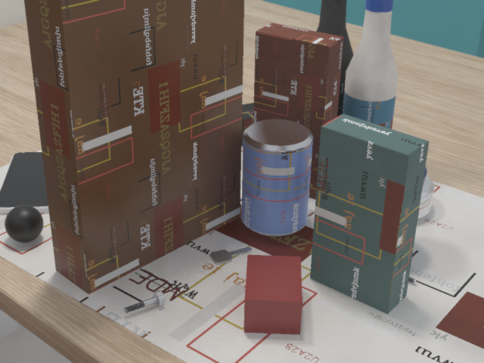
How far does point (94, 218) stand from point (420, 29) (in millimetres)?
1541

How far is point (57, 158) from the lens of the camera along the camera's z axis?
71.0 centimetres

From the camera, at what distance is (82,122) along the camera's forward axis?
0.68 m

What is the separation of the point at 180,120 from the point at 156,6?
121 mm

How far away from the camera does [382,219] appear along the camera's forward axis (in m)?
0.70

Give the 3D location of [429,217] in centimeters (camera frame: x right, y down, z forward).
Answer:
(21.4, 4.1, 89.6)

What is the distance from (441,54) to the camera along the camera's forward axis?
138.0 cm

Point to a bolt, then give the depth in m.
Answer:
(155, 299), 0.739 m

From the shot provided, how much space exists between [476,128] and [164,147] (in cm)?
53.8

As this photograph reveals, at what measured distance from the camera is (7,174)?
951 mm

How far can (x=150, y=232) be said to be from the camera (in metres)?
0.79

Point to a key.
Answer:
[227, 255]

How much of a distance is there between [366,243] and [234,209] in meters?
0.20

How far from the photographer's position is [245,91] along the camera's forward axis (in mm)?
1218

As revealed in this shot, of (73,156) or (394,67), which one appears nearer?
(73,156)

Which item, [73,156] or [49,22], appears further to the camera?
[73,156]

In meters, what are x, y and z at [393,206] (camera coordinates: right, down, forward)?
(0.133, 0.022, 0.689)

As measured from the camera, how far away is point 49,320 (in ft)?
2.38

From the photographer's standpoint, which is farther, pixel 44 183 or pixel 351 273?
pixel 44 183
